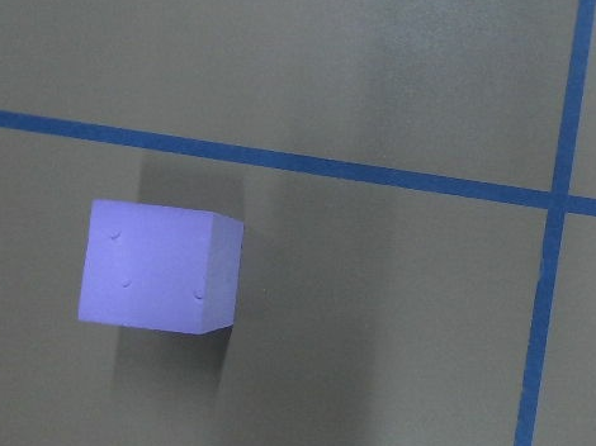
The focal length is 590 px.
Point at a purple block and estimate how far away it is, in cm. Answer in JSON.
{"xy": [160, 270], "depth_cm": 28.5}
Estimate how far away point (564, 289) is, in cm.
33.5
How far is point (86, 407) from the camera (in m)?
0.34
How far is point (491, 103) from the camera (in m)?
0.34
